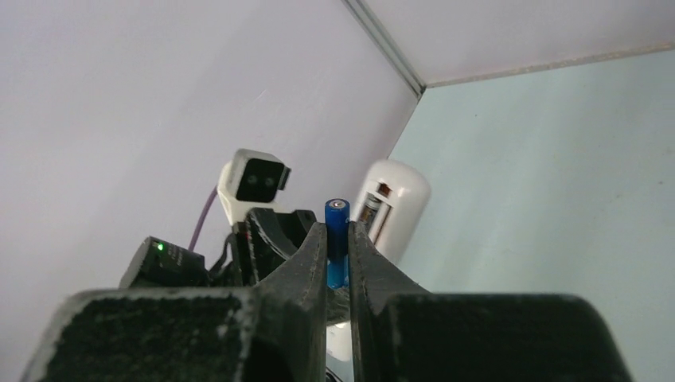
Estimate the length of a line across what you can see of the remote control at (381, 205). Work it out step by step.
Real size ≈ 4.3 cm
Endpoints: (358, 194), (418, 222)
Size in the image = sqrt((418 - 358)^2 + (222 - 194)^2) = 66 px
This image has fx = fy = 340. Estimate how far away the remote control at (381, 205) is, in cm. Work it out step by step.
Depth = focal length * real size / size in the image = 340 * 4.3 / 66 = 22.2 cm
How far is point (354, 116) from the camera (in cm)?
86.9
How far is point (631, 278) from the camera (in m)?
0.41
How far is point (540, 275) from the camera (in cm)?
47.8
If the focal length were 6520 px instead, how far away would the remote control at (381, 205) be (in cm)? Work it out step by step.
Depth = focal length * real size / size in the image = 6520 * 4.3 / 66 = 424.8 cm
